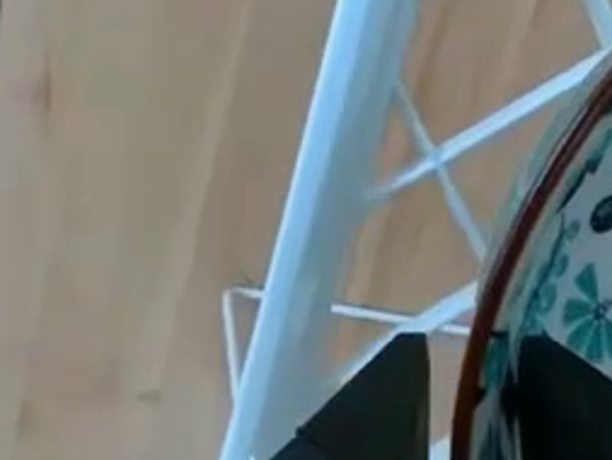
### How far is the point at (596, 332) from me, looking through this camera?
It's roughly 0.113 meters from the lens.

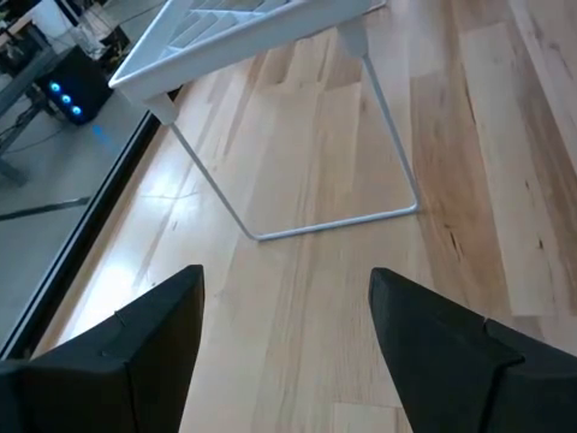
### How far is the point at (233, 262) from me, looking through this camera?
It's roughly 0.304 meters from the lens.

